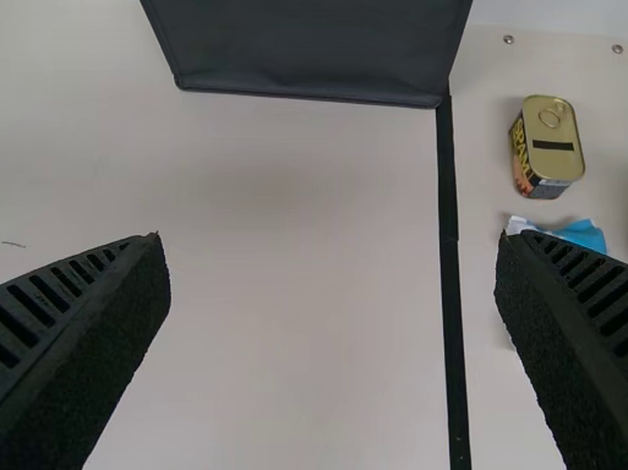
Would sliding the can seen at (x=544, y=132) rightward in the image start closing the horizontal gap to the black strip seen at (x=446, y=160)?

no

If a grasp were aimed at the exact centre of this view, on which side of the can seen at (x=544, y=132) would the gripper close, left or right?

left

